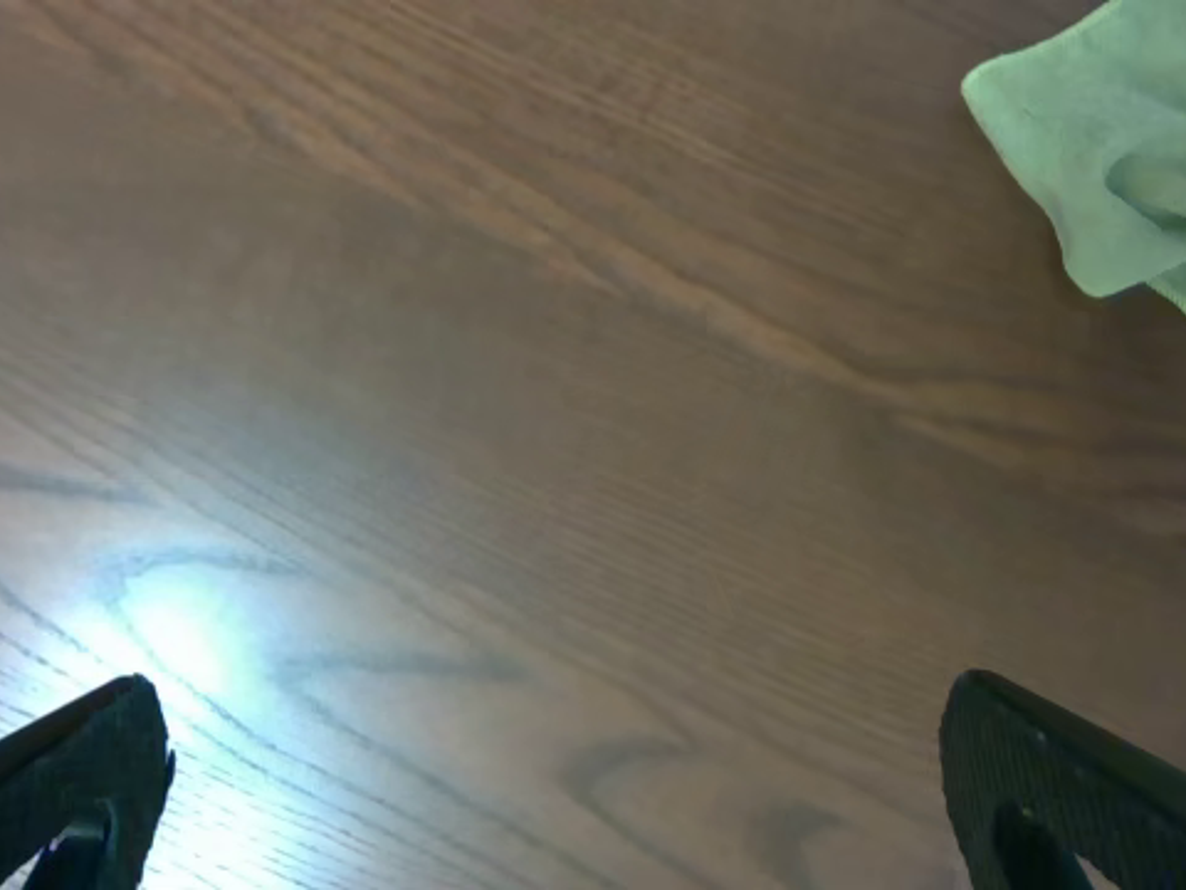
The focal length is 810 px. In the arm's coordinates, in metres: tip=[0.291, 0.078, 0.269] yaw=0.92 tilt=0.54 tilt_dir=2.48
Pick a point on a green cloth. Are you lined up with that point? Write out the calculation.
Green cloth: pixel (1160, 119)
Spot straight below the gripper: (539, 581)
Error right in the picture ≈ 0.279 m
Error up in the picture ≈ 0.208 m
Picture right, in the arm's axes = (cos(yaw), sin(yaw)) = (cos(0.92), sin(0.92)) = (0.606, 0.796)
Picture up, in the arm's axes = (-sin(yaw), cos(yaw)) = (-0.796, 0.606)
Move = error right · picture right + error up · picture up = 0.279 · (0.606, 0.796) + 0.208 · (-0.796, 0.606) = (0.004, 0.348) m
Target = tip + move = (0.291, 0.078) + (0.004, 0.348) = (0.295, 0.426) m
Length of the move = √(0.004² + 0.348²) = 0.348 m
Lined up (within 0.02 m)? 0.348 ≥ 0.02, so no
